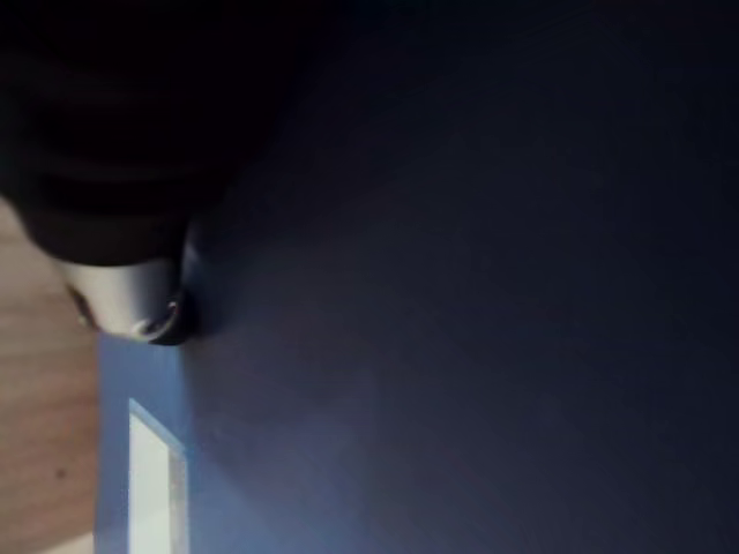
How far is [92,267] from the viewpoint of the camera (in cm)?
7.3

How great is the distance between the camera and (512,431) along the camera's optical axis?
0.047 meters

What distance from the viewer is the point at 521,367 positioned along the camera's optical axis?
46 mm

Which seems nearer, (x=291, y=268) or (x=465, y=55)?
(x=465, y=55)

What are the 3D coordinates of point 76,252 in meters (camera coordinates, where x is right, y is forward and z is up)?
(-0.052, 0.069, 0.008)

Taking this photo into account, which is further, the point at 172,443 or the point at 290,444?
the point at 172,443

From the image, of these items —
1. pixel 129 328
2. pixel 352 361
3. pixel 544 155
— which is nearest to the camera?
pixel 544 155

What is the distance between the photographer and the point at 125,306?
0.083 m

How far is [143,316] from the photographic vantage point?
8.8cm

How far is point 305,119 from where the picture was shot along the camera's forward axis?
0.220 feet

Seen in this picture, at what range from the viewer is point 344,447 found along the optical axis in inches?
2.58

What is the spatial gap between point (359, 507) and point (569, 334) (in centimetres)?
4.9

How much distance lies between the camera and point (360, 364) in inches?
2.45

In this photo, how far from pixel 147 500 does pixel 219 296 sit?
0.128m

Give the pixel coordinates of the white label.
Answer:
(151, 486)

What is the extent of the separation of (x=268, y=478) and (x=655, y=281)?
79 mm

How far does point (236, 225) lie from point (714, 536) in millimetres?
88

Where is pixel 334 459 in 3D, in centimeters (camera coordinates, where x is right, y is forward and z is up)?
(-0.3, 6.8, -3.1)
